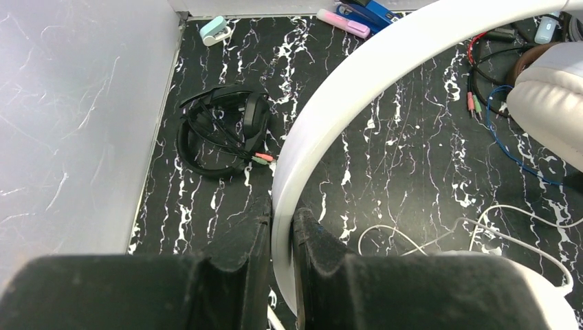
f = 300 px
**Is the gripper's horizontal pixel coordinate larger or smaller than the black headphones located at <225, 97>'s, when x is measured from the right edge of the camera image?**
smaller

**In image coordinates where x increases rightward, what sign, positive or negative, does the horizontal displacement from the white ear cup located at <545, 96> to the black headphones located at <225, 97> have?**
negative

